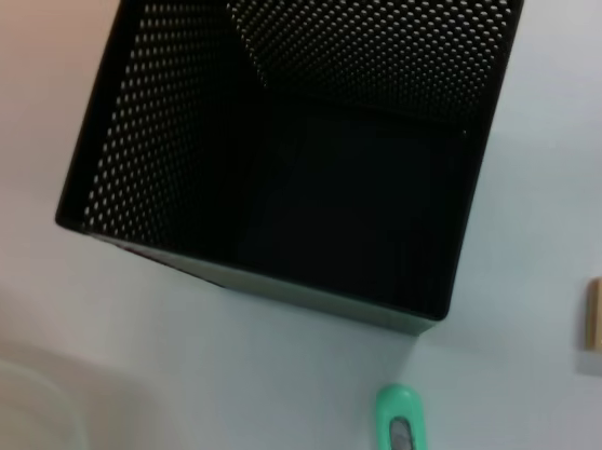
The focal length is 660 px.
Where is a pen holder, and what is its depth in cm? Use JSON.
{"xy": [286, 162], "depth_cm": 23.2}
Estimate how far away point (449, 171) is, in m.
0.222
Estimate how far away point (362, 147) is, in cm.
22.9
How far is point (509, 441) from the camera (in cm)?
21.0
